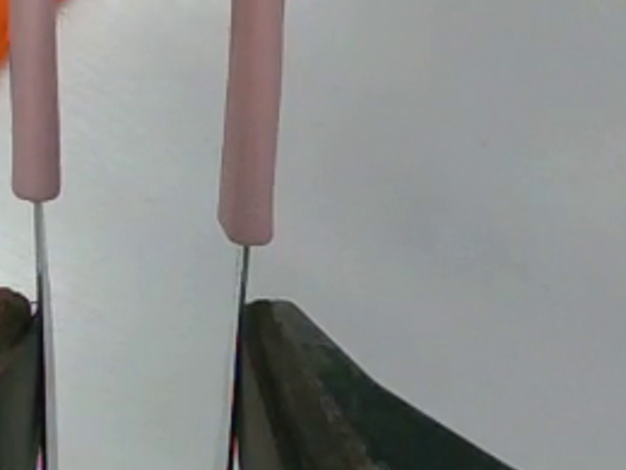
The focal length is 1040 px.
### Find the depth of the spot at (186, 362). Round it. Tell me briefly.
From the viewpoint of this photo, the spot at (186, 362) is 37 cm away.

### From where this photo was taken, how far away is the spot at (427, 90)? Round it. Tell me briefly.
The spot at (427, 90) lies at roughly 36 cm from the camera.

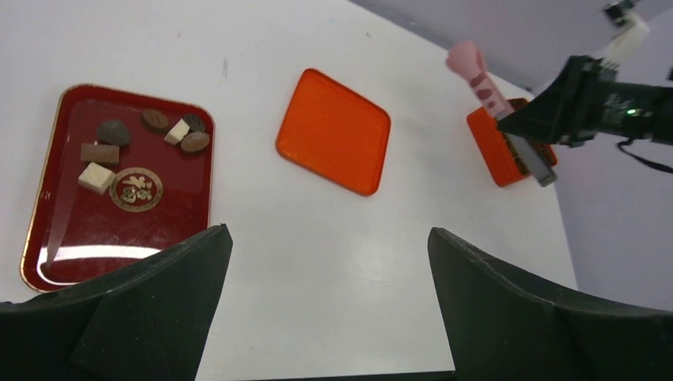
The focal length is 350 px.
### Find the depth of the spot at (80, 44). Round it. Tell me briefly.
From the viewpoint of this photo, the spot at (80, 44) is 43 cm away.

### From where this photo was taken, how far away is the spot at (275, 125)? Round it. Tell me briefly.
The spot at (275, 125) lies at roughly 53 cm from the camera.

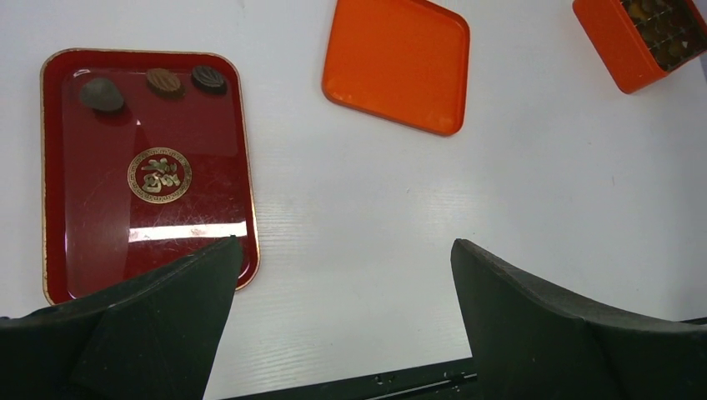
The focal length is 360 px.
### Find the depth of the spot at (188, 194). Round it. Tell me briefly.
From the viewpoint of this photo, the spot at (188, 194) is 35 cm away.

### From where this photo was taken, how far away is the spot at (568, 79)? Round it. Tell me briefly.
The spot at (568, 79) lies at roughly 55 cm from the camera.

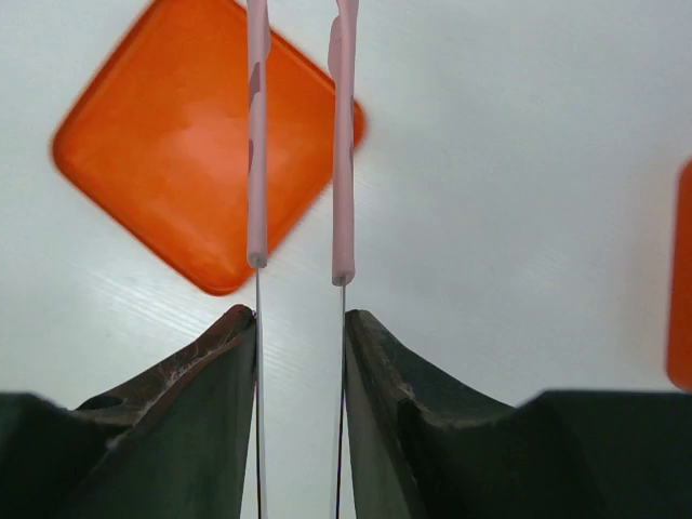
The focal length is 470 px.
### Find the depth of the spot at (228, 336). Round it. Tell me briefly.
From the viewpoint of this photo, the spot at (228, 336) is 11 cm away.

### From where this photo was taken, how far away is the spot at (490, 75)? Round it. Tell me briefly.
The spot at (490, 75) lies at roughly 35 cm from the camera.

